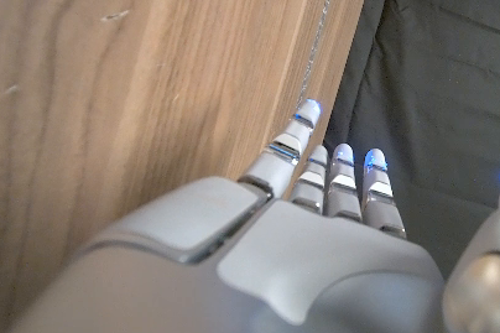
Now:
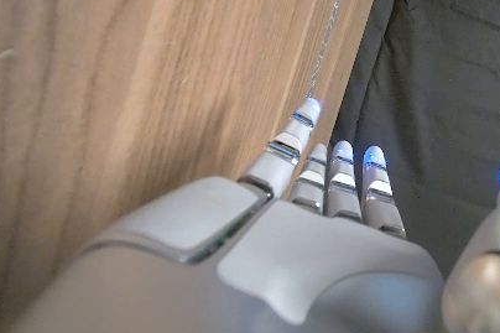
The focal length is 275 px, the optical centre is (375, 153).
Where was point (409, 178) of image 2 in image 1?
[403, 177]
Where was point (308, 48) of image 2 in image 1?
[298, 55]
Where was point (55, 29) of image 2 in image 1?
[54, 63]
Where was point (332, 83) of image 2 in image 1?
[323, 86]
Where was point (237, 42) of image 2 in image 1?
[226, 57]
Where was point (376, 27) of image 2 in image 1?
[367, 29]
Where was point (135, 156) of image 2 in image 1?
[131, 172]
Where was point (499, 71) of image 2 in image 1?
[488, 69]
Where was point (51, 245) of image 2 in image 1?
[55, 259]
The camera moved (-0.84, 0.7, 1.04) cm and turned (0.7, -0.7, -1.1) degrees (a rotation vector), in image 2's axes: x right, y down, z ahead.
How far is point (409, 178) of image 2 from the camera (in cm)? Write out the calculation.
In image 1: (403, 177)
Lens distortion: small
Without the rotation = (403, 177) rotated by (-0.7, 0.7, 1.1) degrees = (406, 181)
Disparity in x = 406 - 409 = -3 px, too small to triangulate
Depth by eye ~ 64.5 cm
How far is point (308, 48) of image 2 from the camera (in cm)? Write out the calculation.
In image 1: (298, 55)
Lens distortion: small, but non-square pixels can throw off triangulation
Depth by eye ~ 32.8 cm
